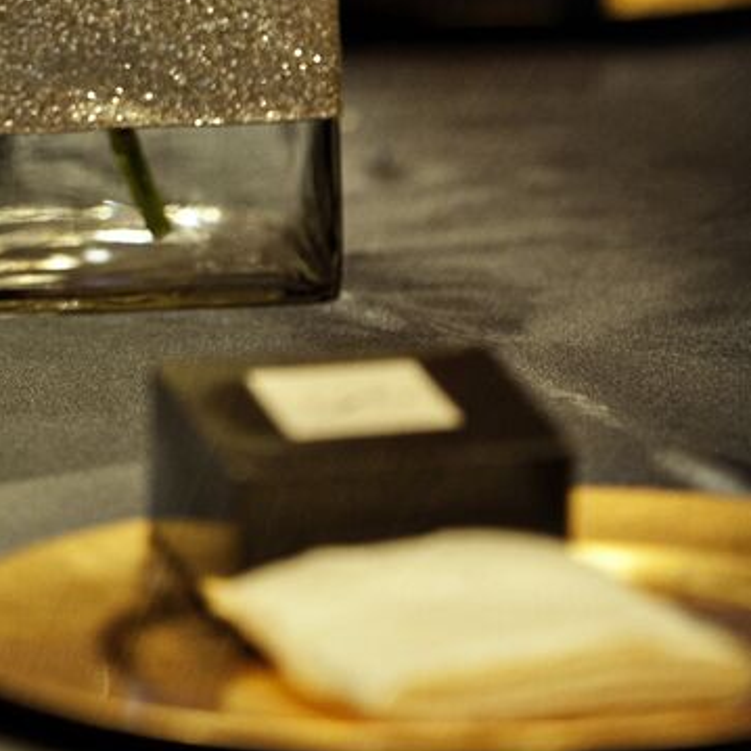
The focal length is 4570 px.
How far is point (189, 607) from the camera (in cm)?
85.5
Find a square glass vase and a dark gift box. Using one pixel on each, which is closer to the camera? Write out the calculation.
Square glass vase: at (55, 95), depth: about 110.2 cm
Dark gift box: at (344, 454), depth: about 85.3 cm
Compare the depths: 85.3 < 110.2
Closer: dark gift box
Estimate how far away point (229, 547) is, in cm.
85.4
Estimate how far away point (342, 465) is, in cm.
85.1
